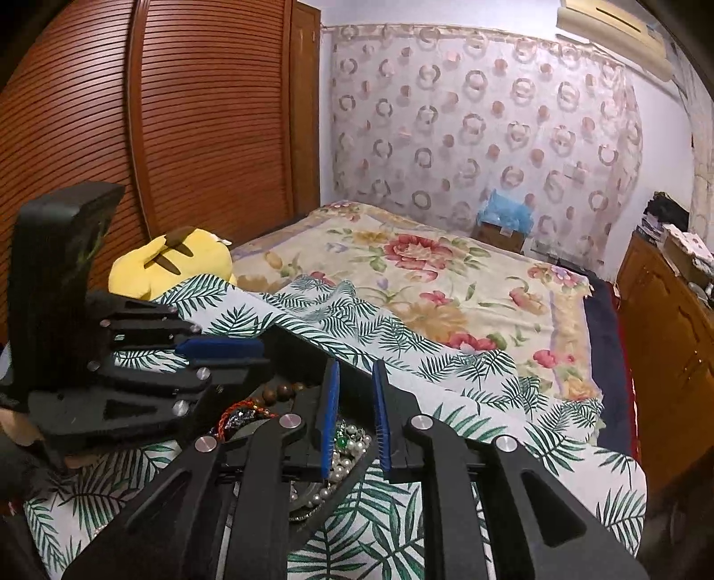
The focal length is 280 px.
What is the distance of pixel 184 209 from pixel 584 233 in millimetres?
2191

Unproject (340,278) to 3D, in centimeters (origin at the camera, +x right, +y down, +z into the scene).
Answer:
(-5.0, -7.4, 89.3)

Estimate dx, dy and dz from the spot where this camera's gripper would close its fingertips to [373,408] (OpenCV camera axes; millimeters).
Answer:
(12, 41, 61)

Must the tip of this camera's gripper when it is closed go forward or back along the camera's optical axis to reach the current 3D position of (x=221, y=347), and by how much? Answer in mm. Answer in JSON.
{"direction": "forward", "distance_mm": 27}

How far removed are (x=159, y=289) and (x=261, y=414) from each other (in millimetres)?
537

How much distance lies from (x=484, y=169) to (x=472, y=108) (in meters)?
0.439

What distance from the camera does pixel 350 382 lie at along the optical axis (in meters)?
0.196

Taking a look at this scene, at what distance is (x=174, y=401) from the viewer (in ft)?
0.323

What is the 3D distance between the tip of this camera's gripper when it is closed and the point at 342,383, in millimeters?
77

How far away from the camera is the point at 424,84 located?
139.2 centimetres

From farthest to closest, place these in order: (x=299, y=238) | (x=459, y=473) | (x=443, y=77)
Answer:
1. (x=443, y=77)
2. (x=299, y=238)
3. (x=459, y=473)

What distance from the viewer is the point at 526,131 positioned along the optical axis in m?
1.252

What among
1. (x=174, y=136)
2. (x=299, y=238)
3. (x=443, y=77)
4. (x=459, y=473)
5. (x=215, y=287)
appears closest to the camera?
(x=459, y=473)

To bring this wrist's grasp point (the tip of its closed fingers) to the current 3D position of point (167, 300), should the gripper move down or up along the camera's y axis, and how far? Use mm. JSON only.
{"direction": "up", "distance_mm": 37}

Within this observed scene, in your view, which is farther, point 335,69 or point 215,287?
point 335,69

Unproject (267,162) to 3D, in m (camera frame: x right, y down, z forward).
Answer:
(-0.384, -0.606, 1.053)

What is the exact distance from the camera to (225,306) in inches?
13.18

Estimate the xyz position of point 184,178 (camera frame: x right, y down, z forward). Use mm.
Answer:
(-588, -419, 740)

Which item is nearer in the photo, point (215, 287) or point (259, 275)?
point (215, 287)

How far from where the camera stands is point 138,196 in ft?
2.075

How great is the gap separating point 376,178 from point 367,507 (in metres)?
2.121

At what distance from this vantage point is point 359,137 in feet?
6.022

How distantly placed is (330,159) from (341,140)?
0.200m

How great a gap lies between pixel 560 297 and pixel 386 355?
75.0 centimetres

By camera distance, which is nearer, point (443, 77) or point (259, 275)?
point (259, 275)

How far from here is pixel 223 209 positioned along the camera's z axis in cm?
94.5

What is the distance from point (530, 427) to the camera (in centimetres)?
19.1
